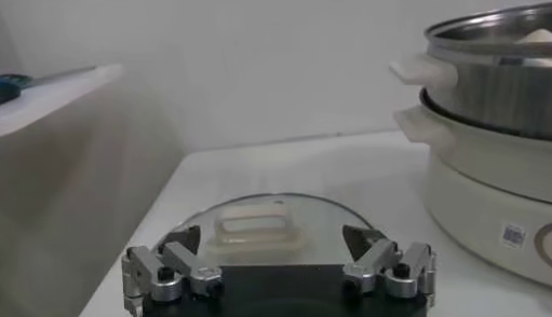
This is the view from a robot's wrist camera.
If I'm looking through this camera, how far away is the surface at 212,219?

0.492 metres.

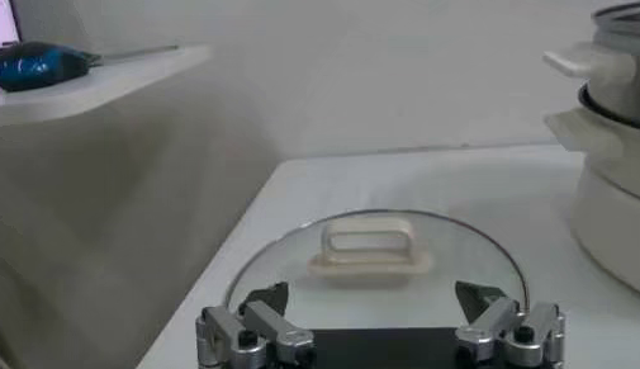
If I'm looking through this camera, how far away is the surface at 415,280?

0.388 metres.

